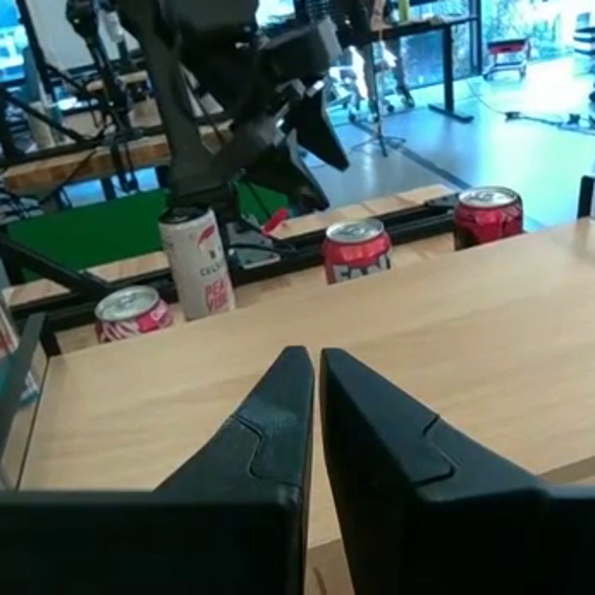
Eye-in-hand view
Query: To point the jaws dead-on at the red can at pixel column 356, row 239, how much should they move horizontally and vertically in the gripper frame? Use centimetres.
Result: 6.6cm right, 9.0cm down
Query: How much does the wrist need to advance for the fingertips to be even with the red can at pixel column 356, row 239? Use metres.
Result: approximately 0.409m
